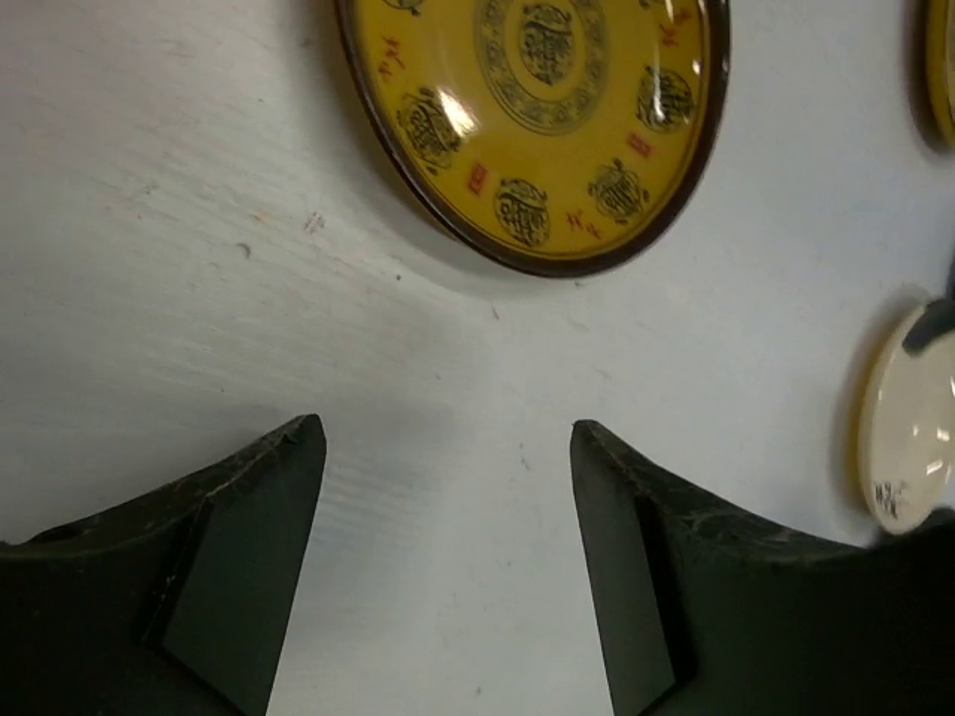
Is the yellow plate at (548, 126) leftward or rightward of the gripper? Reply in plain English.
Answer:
To grasp the yellow plate at (548, 126), the jaws have to slide right.
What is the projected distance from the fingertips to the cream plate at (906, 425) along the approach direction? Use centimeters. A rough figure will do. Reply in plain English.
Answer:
Along the gripper's pointing direction, the cream plate at (906, 425) lies ahead of the fingertips by 15 cm.
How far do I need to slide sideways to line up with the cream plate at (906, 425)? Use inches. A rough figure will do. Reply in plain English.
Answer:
The off-center distance of the cream plate at (906, 425) from the gripper centerline is 12 in to the right.
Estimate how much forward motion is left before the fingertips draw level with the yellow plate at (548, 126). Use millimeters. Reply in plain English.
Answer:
The approach depth from the fingertips to the yellow plate at (548, 126) is about 99 mm.
